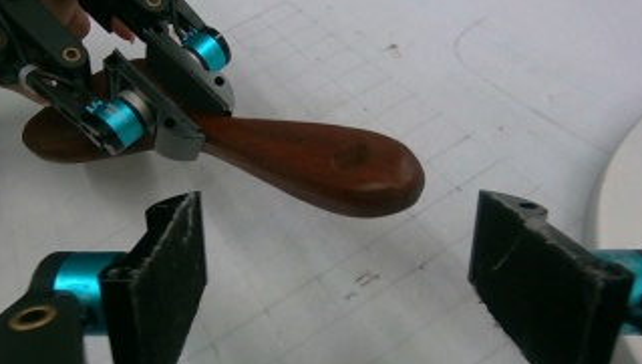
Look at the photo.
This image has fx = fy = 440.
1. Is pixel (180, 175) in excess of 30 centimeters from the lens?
no
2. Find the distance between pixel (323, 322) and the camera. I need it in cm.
16.2
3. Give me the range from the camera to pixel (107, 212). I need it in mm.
217
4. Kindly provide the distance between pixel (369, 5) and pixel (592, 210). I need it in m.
0.190
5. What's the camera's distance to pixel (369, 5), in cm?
29.0
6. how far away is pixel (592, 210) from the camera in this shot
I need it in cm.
16.4
